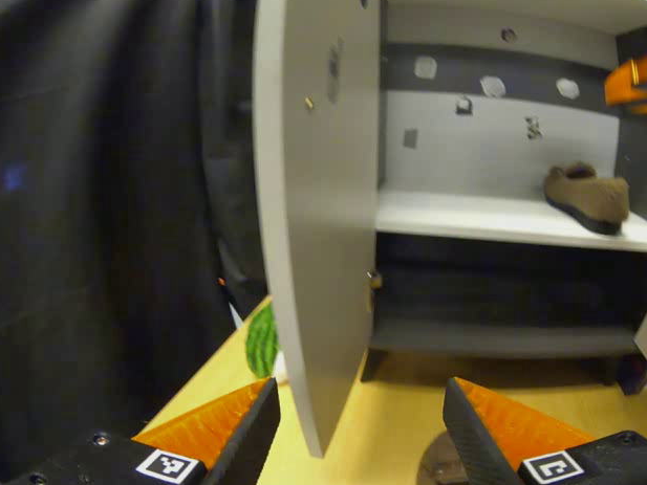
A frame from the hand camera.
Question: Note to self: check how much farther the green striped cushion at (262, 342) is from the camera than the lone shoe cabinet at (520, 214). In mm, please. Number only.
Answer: 170

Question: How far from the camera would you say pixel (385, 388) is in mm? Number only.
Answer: 492

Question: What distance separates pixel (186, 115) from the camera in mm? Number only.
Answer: 658

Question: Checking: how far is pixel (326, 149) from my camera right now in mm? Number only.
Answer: 221

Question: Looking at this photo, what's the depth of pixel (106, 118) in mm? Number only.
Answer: 468

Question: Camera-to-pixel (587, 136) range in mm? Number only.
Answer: 470

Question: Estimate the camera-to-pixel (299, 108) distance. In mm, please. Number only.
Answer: 171

